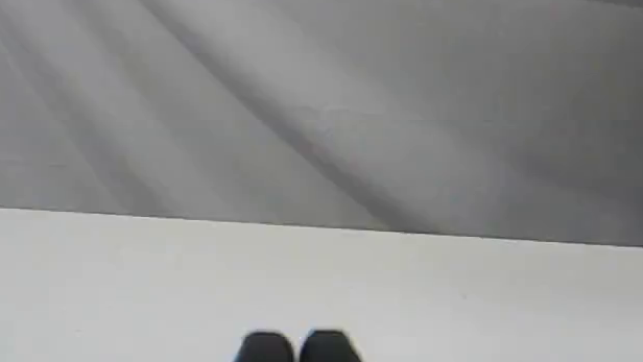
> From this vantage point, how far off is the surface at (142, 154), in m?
0.927m.
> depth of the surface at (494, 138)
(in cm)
94.9cm.
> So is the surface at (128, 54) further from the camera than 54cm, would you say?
Yes.
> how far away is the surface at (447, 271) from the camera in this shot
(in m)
0.660m.
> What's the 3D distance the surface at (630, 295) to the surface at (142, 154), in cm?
49.4cm.
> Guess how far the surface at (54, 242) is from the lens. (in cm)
69.2cm.
